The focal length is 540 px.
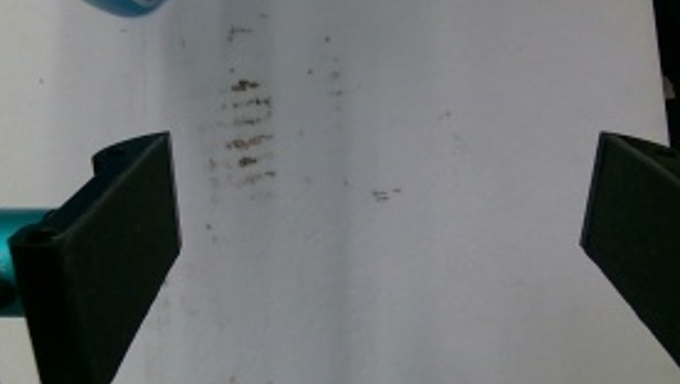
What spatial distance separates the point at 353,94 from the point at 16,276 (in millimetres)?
256

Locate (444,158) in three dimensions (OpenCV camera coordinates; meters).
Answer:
(0.060, -0.019, 0.307)

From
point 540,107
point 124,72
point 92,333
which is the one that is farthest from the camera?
point 124,72

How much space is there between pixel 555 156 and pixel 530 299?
0.267ft

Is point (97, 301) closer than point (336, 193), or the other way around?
point (97, 301)

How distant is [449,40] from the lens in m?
0.306

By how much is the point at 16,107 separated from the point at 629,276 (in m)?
0.352

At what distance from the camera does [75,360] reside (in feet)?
0.241

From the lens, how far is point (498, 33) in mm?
303

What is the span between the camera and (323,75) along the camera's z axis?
0.312 m

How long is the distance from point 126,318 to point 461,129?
0.819ft

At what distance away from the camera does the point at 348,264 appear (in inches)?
12.31

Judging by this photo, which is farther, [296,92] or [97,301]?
[296,92]

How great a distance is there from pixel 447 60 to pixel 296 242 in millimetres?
137

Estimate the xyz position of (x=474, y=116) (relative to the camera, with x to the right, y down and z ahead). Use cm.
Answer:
(7.7, -4.3, 30.5)

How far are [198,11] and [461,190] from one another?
0.191 m

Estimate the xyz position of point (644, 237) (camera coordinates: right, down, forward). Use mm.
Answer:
(51, 8, 90)

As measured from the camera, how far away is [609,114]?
29.9 cm

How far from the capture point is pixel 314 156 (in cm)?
31.3

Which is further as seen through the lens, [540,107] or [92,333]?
[540,107]

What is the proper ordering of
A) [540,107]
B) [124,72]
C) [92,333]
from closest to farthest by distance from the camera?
[92,333]
[540,107]
[124,72]

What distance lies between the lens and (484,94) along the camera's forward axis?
0.999 ft

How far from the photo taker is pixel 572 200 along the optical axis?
302 millimetres
